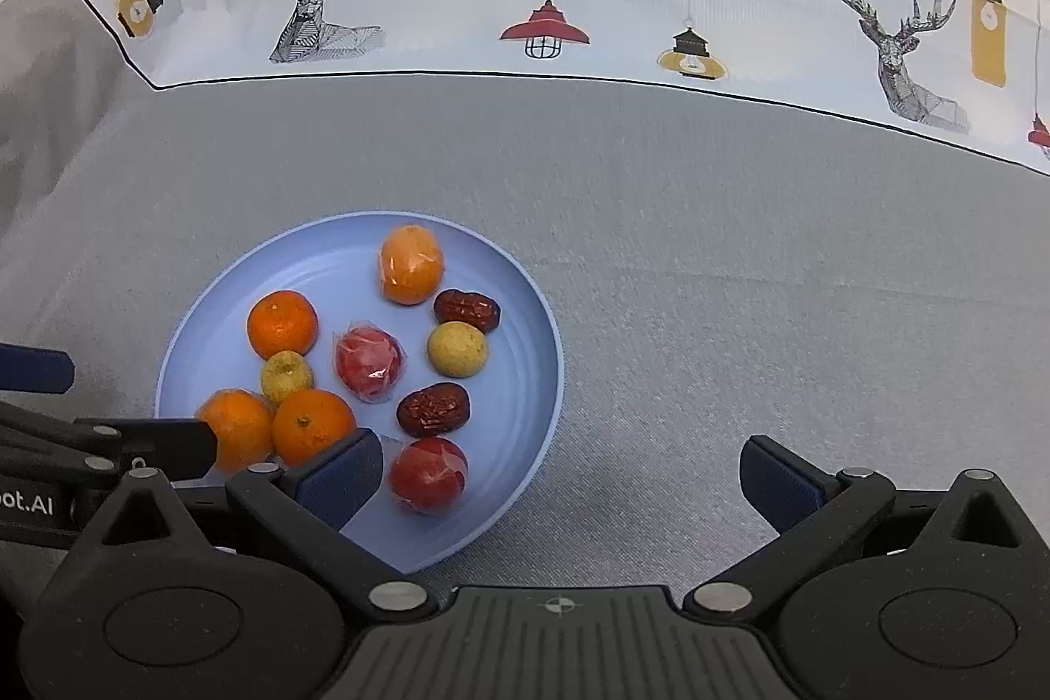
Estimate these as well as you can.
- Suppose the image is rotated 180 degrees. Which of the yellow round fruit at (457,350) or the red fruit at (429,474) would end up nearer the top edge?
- the red fruit
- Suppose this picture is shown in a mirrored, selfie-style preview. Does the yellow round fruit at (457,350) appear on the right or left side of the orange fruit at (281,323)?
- left
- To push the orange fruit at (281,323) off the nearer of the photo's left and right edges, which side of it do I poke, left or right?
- right
